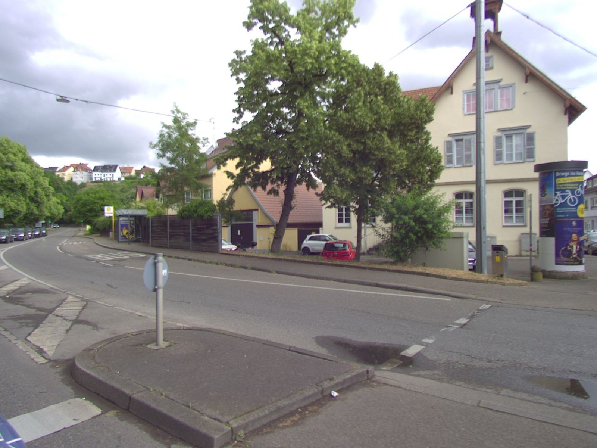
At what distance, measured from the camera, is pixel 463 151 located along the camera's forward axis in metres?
24.1

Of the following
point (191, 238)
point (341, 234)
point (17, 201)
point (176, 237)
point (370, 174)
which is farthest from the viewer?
point (17, 201)

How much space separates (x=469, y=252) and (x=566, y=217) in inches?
154

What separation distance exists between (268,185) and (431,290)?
14.0m

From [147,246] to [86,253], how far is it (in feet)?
12.8

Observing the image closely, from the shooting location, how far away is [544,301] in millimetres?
7965

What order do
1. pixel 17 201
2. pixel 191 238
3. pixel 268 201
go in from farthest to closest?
1. pixel 17 201
2. pixel 268 201
3. pixel 191 238

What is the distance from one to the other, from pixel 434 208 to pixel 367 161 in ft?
10.6

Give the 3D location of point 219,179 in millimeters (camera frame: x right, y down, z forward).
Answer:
(-8251, -4582, 38606)

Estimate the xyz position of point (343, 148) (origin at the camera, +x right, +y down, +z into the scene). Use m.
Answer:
(1.41, -2.33, 11.97)

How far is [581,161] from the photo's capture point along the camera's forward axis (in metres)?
13.5

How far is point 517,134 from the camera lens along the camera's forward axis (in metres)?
22.9

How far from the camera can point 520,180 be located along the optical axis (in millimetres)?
22695

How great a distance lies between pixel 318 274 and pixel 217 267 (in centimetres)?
474

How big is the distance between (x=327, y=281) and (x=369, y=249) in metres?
18.6

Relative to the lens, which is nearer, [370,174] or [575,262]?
[370,174]

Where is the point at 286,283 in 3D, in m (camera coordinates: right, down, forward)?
(-0.34, 1.63, 10.45)

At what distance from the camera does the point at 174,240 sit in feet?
73.7

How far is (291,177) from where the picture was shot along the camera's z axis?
18.5m

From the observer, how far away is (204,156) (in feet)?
76.4

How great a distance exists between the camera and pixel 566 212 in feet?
45.4

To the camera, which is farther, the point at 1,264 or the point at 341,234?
the point at 341,234

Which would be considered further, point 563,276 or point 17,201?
point 17,201
